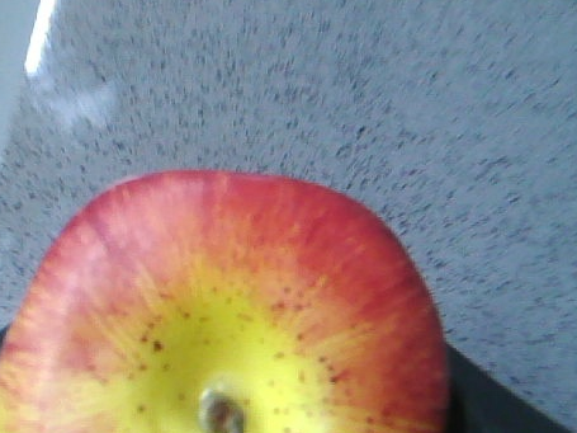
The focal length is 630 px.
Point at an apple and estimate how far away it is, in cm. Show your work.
Pixel: (221, 359)
Edges: (1, 350), (445, 350)
Span in pixels = 445 - 1 = 444 px
Actual span ~ 5.8 cm
Depth = focal length * actual span / span in pixels = 630 * 5.8 / 444 = 8.2 cm
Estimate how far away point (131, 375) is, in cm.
7.8
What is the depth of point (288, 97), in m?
0.344
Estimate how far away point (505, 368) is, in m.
0.282
